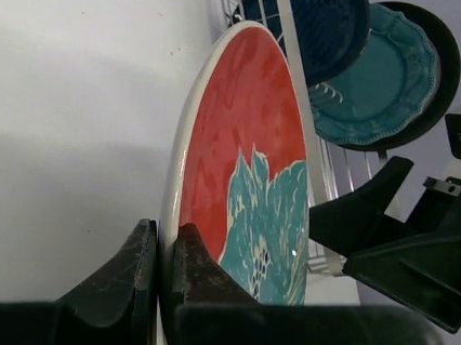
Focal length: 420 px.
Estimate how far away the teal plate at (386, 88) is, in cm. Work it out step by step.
Actual size ≈ 19.1 cm
Opposite edges: (337, 143), (418, 27)
Apparent size = √((418 - 337)² + (143 - 27)²) = 141 px
Depth = focal length × actual size / apparent size = 420 × 19.1 / 141 = 56.9 cm
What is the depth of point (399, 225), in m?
0.350
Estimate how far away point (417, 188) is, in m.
0.756
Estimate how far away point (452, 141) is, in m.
0.332
